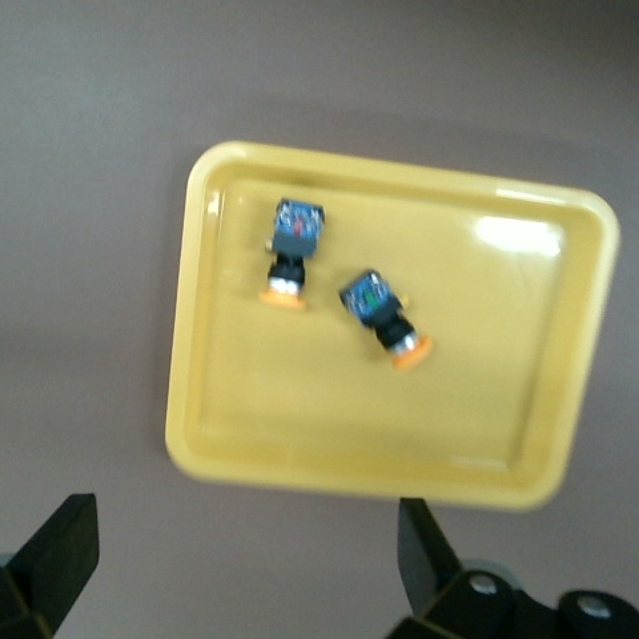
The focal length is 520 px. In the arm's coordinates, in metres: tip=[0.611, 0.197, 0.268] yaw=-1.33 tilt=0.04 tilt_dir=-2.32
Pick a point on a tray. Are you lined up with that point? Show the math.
Tray: pixel (390, 426)
Where the gripper would land: (263, 345)
Offset right in the picture ≈ 0.108 m
Offset up in the picture ≈ -0.075 m
Picture right, in the arm's axes = (cos(yaw), sin(yaw)) = (cos(-1.33), sin(-1.33)) = (0.238, -0.971)
Picture up, in the arm's axes = (-sin(yaw), cos(yaw)) = (0.971, 0.238)
Move = offset right × picture right + offset up × picture up = 0.108 × (0.238, -0.971) + (-0.075) × (0.971, 0.238) = (-0.047, -0.123) m
Target = tip + move = (0.611, 0.197) + (-0.047, -0.123) = (0.564, 0.074) m
Length of the move = √((-0.047)² + (-0.123)²) = 0.132 m
Lined up (within 0.02 m)? 0.132 ≥ 0.02, so no
